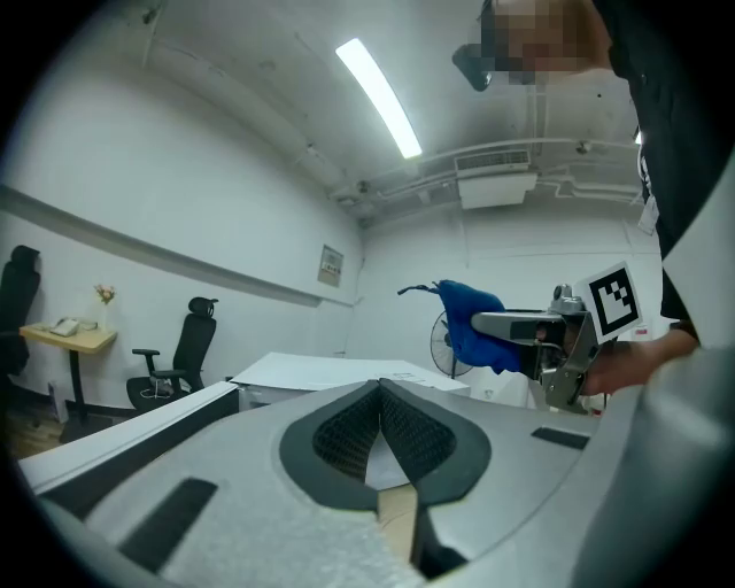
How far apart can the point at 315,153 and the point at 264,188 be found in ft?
2.347

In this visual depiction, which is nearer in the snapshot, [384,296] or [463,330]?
[463,330]

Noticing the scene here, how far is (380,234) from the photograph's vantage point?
9.989 ft

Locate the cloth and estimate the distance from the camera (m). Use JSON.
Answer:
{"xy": [471, 323], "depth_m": 0.190}

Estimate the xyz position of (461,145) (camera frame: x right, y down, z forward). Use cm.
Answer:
(109.0, -183.1, 160.8)

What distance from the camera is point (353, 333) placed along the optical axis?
281.7cm

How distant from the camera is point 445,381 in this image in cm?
33.6

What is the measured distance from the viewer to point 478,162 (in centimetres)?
154.5

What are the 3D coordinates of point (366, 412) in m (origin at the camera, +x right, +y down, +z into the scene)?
(-0.003, 0.070, 0.090)

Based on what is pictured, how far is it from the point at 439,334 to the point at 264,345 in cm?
196.9

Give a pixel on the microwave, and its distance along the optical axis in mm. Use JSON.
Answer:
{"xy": [334, 371], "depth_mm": 364}

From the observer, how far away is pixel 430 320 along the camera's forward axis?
2.231 metres

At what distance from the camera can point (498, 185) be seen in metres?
1.630

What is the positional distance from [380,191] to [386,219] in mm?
616

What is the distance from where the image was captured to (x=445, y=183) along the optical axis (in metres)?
2.096

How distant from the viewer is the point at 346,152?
189.6 cm

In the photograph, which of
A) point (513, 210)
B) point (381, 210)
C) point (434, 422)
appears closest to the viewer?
point (434, 422)

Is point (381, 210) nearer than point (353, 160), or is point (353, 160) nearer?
point (353, 160)

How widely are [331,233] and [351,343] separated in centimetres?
179.7
